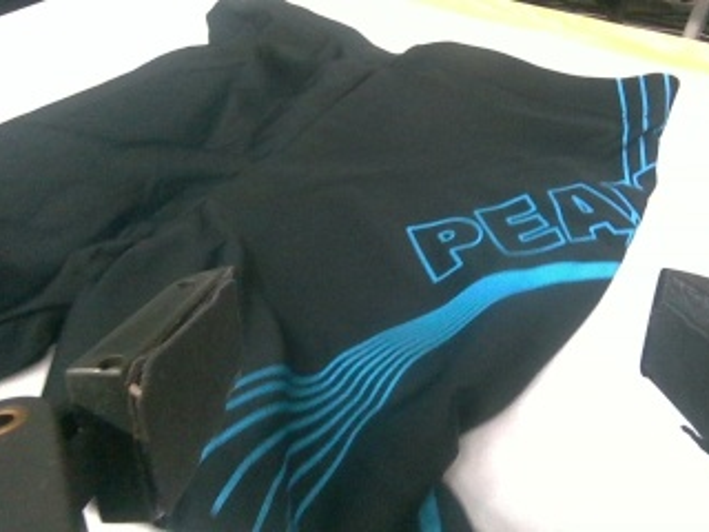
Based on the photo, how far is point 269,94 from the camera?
0.313 meters

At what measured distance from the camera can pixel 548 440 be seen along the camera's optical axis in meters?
0.158

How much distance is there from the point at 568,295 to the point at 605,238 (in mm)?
40

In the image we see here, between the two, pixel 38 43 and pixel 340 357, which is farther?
pixel 38 43

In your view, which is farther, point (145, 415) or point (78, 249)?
point (78, 249)

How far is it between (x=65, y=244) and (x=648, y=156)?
0.977 feet

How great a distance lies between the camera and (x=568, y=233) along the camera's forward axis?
211mm

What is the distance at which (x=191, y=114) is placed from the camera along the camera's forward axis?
0.313 m

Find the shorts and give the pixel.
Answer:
(368, 222)

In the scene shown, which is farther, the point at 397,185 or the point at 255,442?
the point at 397,185

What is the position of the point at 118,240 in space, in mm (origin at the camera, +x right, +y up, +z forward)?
(-106, 11, 225)

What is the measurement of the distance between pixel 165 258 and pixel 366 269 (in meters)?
0.089

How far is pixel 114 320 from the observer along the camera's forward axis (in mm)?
201

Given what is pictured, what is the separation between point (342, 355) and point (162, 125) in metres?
0.208

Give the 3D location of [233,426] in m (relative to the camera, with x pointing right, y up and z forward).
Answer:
(-0.041, -0.056, 0.170)

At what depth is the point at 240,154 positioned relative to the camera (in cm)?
27.2

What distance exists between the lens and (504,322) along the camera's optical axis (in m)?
0.185

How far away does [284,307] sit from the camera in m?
0.203
